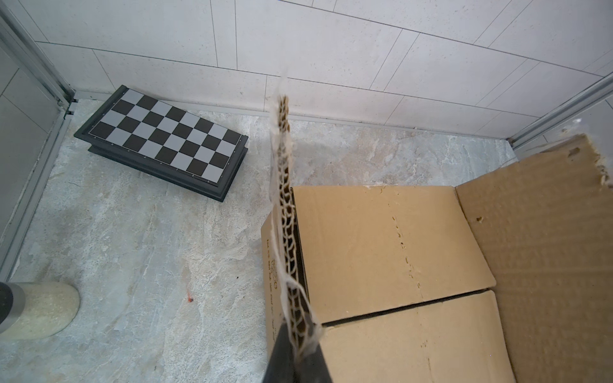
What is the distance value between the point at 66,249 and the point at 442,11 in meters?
0.705

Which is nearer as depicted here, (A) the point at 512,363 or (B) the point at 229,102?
(A) the point at 512,363

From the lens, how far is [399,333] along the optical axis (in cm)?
18.1

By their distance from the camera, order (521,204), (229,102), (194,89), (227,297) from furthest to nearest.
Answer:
(229,102)
(194,89)
(227,297)
(521,204)

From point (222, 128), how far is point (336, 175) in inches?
9.88

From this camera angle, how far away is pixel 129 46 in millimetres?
379

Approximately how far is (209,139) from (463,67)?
555mm

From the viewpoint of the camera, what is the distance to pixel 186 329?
0.312 meters

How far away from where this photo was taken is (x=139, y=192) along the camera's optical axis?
1.217 feet

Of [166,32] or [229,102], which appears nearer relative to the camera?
[166,32]

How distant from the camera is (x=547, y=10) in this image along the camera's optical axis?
37.9 centimetres

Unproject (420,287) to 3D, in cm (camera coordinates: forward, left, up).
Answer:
(19.4, -11.3, -7.0)

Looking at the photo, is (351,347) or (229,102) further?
(229,102)

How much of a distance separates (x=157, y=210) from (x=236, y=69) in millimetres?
297

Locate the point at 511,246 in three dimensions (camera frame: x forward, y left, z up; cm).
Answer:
(19.9, -20.2, -3.7)

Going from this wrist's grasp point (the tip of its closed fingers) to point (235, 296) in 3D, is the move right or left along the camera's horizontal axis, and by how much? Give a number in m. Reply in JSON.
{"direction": "left", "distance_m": 0.097}

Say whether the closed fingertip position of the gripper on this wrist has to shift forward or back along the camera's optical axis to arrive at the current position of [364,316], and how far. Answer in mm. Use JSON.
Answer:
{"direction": "forward", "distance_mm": 85}

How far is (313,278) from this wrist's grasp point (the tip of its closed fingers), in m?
0.079

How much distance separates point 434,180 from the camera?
532 millimetres

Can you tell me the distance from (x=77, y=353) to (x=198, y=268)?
6.63 inches

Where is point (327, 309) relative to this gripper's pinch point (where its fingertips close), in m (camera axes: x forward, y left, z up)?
(0.073, -0.025, -0.026)

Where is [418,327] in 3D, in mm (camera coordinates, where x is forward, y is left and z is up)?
(186, -107, -101)

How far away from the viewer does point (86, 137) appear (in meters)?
0.347

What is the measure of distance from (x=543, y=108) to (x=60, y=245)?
3.651 feet

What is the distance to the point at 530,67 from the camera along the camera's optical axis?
0.477 meters

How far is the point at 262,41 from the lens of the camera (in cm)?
39.1

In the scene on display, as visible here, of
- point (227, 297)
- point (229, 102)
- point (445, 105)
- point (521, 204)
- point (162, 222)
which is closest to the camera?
point (521, 204)
